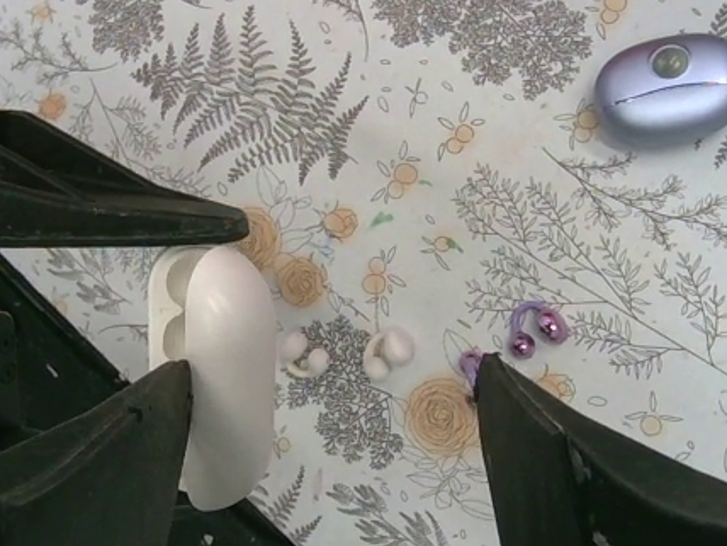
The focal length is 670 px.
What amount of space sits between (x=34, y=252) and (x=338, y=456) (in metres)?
0.243

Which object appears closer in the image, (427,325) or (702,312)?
(702,312)

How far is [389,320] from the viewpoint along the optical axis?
13.98 inches

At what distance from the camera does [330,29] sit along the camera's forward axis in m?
0.380

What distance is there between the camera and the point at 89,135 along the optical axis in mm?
425

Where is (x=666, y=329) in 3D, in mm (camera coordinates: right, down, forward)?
(142, 26, 315)

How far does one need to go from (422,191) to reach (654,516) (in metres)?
0.296

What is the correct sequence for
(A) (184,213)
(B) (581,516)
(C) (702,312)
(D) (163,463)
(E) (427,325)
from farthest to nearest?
(E) (427,325)
(C) (702,312)
(A) (184,213)
(D) (163,463)
(B) (581,516)

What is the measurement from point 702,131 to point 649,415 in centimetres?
13.1

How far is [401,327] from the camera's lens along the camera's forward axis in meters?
0.353

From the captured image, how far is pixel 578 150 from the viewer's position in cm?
33.4

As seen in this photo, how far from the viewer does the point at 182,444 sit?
138 mm

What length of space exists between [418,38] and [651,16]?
115 millimetres

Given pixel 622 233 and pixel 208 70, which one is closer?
pixel 622 233

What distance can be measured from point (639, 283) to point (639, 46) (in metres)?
0.108

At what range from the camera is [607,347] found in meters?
0.322

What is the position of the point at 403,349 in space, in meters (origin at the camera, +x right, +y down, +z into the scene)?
(0.020, 0.039, 0.341)

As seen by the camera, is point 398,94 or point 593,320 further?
point 398,94

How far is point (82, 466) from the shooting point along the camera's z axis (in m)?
0.086

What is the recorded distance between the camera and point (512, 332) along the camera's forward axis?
1.101ft

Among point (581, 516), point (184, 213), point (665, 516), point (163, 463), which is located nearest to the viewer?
point (665, 516)

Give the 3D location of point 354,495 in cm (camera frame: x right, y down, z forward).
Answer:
(-0.5, 11.9, 35.2)

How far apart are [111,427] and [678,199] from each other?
0.963ft
